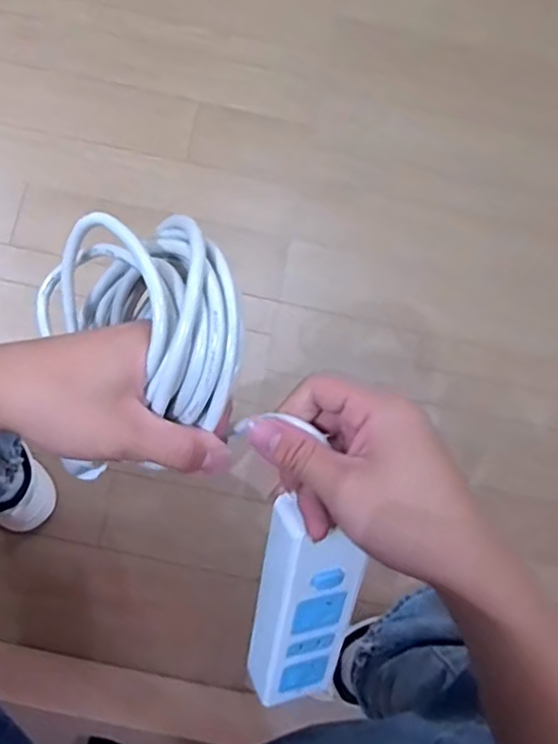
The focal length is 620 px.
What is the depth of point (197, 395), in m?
0.329
